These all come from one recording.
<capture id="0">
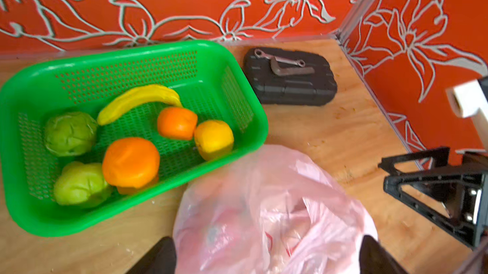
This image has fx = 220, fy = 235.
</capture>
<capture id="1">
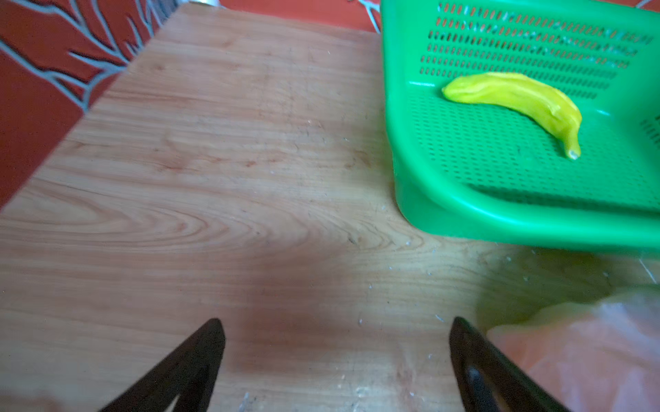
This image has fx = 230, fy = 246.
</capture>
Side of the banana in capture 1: right.
